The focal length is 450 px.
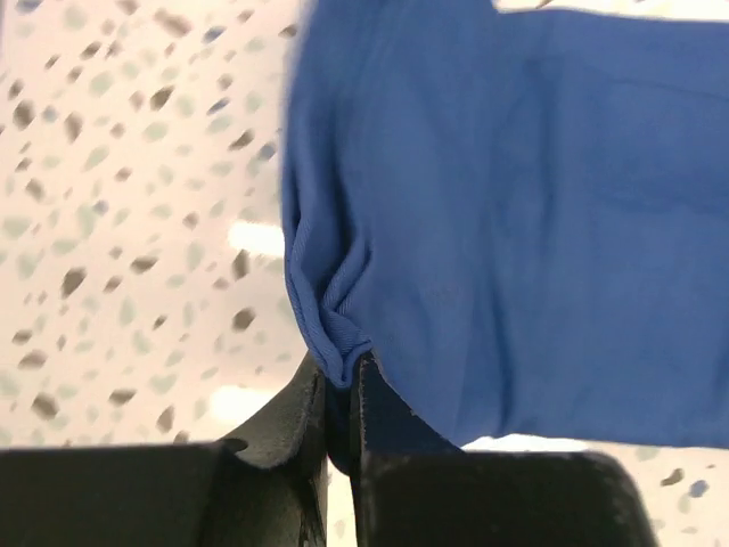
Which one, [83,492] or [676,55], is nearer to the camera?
[83,492]

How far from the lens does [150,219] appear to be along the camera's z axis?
1.150 ft

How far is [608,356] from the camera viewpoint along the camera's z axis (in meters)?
0.333

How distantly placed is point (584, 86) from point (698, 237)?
0.473 ft

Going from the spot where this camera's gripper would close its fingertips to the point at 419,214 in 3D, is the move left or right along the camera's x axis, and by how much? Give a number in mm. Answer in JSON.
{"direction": "right", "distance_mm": 38}

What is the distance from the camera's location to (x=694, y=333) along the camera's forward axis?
1.095 ft

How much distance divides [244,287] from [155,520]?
331 mm

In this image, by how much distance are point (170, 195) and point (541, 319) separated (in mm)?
302

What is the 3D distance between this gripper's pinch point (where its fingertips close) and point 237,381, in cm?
23.1

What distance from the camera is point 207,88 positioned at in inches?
13.80

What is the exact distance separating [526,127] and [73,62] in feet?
1.186

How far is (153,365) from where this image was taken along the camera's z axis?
1.146ft

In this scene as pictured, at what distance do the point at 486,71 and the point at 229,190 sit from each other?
21.4 centimetres

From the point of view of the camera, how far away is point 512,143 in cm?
32.8

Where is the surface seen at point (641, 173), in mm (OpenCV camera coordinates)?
(204, -78, 332)

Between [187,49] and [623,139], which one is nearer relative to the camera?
[623,139]

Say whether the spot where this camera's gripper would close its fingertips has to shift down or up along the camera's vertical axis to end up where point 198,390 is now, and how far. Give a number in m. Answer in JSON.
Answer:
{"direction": "down", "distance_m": 0.065}

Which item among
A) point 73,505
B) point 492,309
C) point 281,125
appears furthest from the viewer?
point 281,125

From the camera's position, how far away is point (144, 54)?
35.2 centimetres

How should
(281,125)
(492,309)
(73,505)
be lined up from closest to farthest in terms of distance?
(73,505) < (492,309) < (281,125)

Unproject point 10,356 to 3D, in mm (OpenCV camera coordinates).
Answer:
(-289, 63, 351)

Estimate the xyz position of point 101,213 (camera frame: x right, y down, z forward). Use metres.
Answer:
(-0.216, -0.051, 0.351)

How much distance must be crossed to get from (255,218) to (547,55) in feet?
0.834

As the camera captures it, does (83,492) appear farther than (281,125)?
No

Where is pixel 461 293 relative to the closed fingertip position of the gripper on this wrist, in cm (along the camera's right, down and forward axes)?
(7.0, -1.3, 15.7)

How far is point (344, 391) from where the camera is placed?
0.334ft

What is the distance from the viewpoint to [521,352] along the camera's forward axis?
1.071ft
